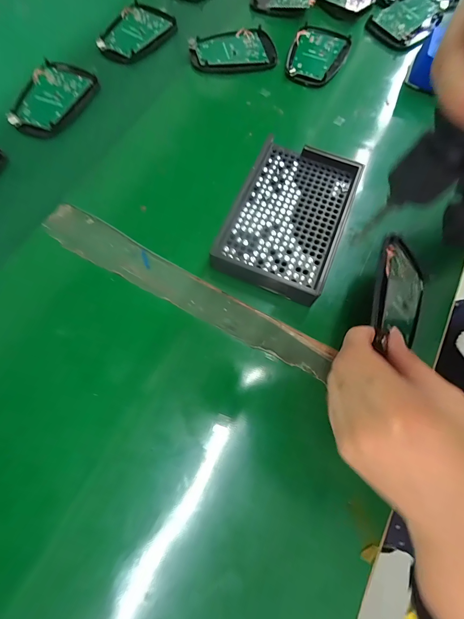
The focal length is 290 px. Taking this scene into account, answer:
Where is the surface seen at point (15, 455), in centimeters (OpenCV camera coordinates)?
(-26.8, 18.0, 36.5)

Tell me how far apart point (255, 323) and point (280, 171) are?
14.3 centimetres

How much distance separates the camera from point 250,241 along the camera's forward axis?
0.242m

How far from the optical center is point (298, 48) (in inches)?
13.18

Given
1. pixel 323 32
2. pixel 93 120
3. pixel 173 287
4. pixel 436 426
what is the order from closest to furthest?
pixel 436 426 < pixel 173 287 < pixel 93 120 < pixel 323 32

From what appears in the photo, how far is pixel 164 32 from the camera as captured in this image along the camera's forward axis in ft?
1.112

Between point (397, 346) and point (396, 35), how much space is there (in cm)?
40.8

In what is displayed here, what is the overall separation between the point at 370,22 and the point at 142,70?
28.7cm

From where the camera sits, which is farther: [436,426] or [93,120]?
[93,120]

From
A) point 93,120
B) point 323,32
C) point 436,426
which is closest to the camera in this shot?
point 436,426

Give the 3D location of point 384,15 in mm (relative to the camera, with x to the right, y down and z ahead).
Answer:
(190, -365, 360)

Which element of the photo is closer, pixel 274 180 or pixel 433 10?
pixel 274 180

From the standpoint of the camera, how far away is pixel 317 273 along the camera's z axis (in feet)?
0.767

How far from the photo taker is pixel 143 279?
0.241 meters

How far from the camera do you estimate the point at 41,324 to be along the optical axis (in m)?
0.401

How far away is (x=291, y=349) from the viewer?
8.95 inches

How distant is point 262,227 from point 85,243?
5.99 inches

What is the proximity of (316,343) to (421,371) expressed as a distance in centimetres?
7.4

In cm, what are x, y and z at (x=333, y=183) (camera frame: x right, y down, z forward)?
(9.2, -11.4, 26.4)

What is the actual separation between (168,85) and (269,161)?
0.541ft

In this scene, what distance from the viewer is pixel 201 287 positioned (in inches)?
9.53

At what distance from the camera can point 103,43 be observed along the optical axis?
0.322 meters

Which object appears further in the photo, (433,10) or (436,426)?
(433,10)
